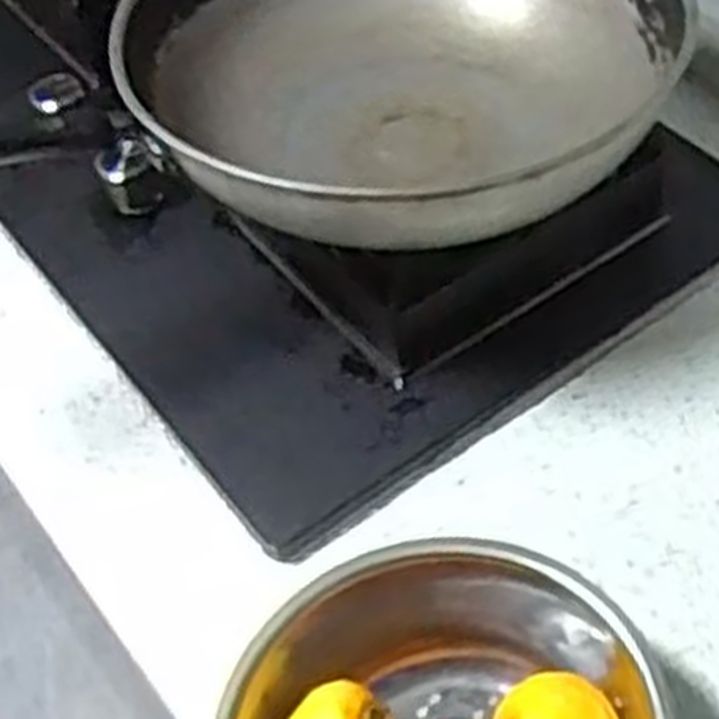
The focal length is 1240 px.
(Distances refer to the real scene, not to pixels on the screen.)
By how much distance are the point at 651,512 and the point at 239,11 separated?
440mm

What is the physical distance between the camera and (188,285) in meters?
0.867

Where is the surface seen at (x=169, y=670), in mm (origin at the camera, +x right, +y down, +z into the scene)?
(-102, 168, 695)

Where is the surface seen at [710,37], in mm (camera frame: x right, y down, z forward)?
(262, -241, 899)

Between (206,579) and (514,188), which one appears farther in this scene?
(206,579)

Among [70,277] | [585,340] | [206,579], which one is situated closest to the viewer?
[206,579]

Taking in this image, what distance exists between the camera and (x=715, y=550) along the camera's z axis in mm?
689

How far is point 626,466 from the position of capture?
73.5 centimetres

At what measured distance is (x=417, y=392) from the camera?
2.544 feet

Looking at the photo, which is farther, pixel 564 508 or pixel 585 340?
pixel 585 340

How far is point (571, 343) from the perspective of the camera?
79.9cm

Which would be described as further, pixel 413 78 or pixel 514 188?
pixel 413 78

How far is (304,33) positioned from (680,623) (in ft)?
1.549

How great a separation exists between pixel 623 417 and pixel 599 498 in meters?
0.060

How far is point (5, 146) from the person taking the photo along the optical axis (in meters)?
0.672

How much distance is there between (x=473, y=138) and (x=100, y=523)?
1.105 feet

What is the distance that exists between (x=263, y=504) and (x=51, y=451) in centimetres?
15.2

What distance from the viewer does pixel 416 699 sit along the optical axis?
65.4 centimetres

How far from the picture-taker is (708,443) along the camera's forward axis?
73.5 cm

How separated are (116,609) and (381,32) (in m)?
0.430

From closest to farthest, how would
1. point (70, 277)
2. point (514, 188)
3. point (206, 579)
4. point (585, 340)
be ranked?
point (514, 188) → point (206, 579) → point (585, 340) → point (70, 277)

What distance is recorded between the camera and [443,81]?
2.811 ft

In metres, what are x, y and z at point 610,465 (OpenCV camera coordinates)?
(0.151, 0.064, 0.739)
